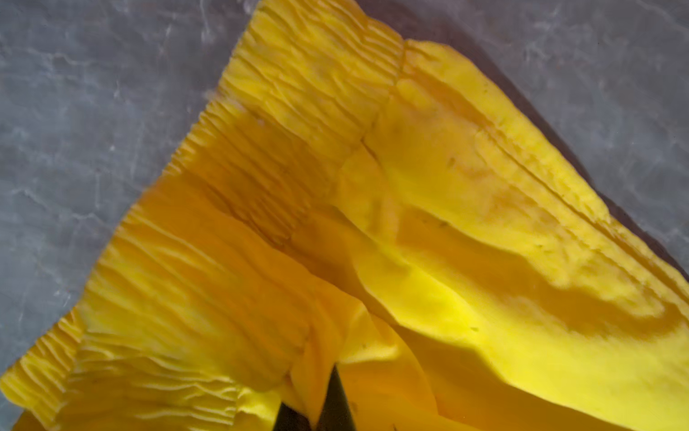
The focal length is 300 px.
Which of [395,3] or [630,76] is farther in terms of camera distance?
[630,76]

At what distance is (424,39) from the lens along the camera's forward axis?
0.129 metres

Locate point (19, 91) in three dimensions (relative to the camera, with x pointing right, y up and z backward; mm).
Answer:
(-127, 45, -103)

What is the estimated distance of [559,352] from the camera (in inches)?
6.21

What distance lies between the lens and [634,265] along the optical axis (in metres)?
0.161

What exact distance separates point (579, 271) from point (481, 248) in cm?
5.0

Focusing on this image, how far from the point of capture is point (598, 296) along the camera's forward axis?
0.159m

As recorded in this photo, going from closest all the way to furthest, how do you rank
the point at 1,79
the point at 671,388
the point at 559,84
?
the point at 1,79 → the point at 559,84 → the point at 671,388

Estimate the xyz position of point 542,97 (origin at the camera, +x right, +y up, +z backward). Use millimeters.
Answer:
(87, 49, -143)

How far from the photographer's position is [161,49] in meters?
0.111

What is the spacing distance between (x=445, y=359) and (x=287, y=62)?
0.140 m

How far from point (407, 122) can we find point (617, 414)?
17.7 centimetres

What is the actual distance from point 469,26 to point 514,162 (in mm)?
58

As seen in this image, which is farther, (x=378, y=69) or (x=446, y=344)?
(x=446, y=344)

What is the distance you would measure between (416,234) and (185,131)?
0.347 feet

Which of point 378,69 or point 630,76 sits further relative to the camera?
point 630,76

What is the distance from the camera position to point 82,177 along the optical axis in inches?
4.44

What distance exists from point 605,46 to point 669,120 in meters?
0.046

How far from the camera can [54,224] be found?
0.114 m

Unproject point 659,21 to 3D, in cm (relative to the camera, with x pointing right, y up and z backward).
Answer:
(13.9, 8.1, -14.7)

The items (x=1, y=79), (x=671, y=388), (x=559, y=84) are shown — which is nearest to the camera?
(x=1, y=79)

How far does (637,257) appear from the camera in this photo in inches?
6.37

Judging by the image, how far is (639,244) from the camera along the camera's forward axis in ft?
0.531
